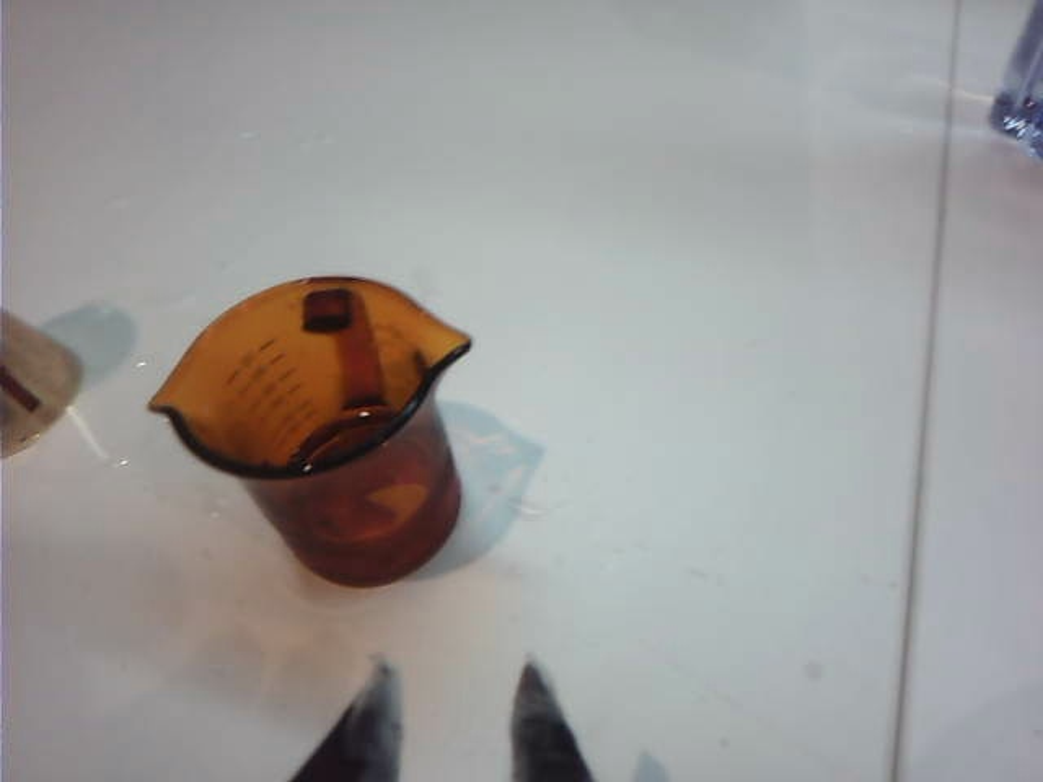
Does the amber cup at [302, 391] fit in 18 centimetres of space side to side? yes
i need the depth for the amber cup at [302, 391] approx. 19.6 centimetres
